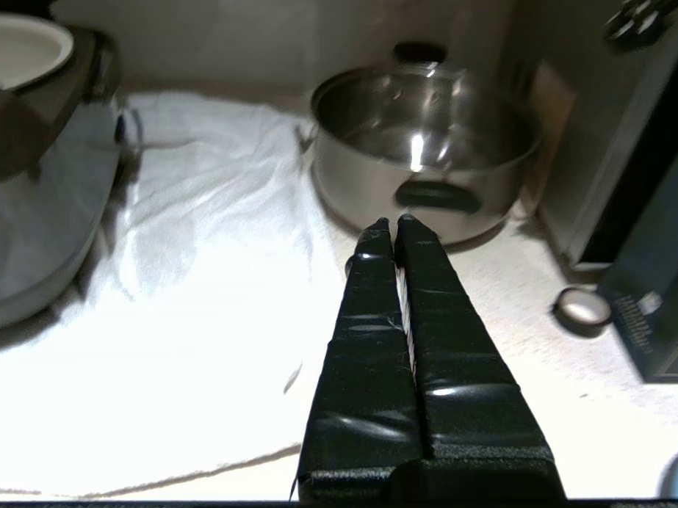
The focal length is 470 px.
The depth of the spot at pixel x=169, y=60 is 27 inches.
Between the spot at pixel x=610, y=225 and the spot at pixel x=471, y=75, the nearer to the camera turns out to be the spot at pixel x=610, y=225.
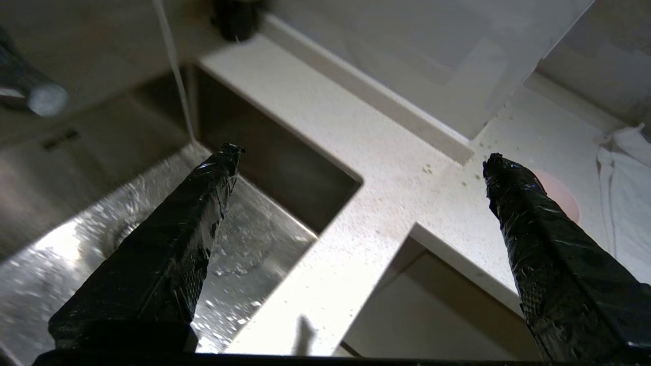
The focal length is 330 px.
The depth of the spot at pixel x=28, y=37 is 18 inches.
Between the spot at pixel x=425, y=220 and the spot at pixel x=184, y=38, the nearer to the camera turns out to be the spot at pixel x=425, y=220.
